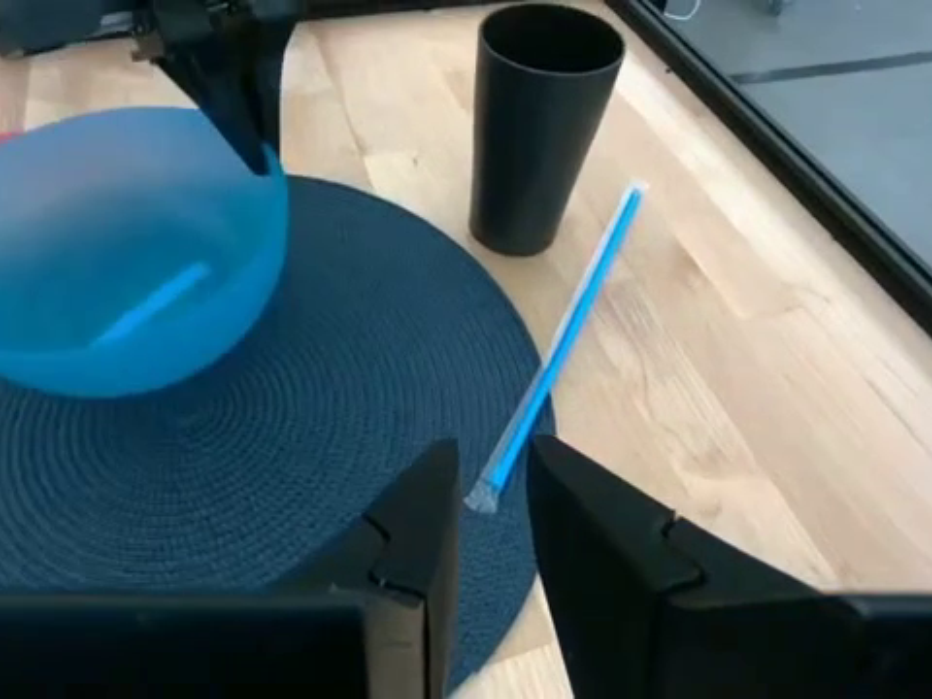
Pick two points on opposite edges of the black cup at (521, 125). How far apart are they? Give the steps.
Physical span ~ 6.6 cm
Opposite edges: (473, 109), (588, 147)
Span in the image = sqrt((588 - 473)**2 + (147 - 109)**2) = 121 px
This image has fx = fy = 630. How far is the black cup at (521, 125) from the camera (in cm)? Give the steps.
Distance from the camera = focal length * physical span / span in the image = 630 * 6.6 / 121 = 34.4 cm
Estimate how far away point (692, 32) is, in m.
2.38
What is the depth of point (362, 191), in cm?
43.7
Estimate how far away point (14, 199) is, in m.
0.33
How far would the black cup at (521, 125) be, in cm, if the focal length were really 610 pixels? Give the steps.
Distance from the camera = focal length * physical span / span in the image = 610 * 6.6 / 121 = 33.3 cm
